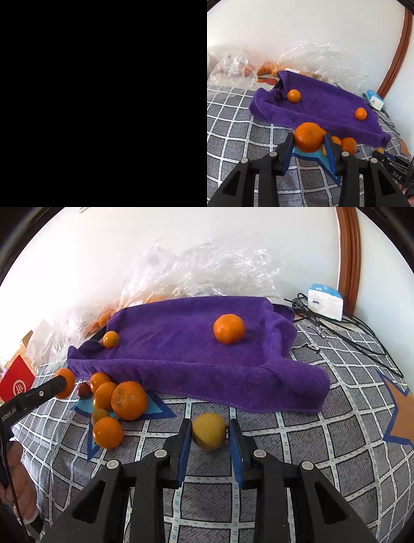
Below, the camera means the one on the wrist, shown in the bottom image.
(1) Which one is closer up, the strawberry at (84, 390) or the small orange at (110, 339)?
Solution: the strawberry
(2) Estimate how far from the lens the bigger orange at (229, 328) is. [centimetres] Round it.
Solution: 19 cm
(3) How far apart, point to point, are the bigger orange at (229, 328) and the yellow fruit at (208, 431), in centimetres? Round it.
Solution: 14 cm
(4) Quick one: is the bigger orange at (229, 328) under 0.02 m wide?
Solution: no
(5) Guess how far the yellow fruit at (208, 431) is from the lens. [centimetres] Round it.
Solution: 10 cm
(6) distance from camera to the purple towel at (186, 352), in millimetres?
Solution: 211 mm
